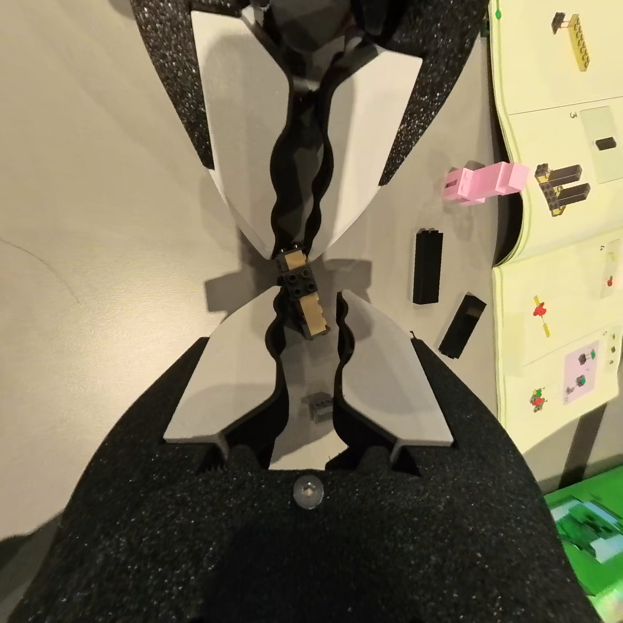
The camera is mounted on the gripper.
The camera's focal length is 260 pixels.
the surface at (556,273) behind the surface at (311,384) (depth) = 51 millimeters
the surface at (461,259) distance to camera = 198 millimeters
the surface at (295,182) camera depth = 148 millimeters
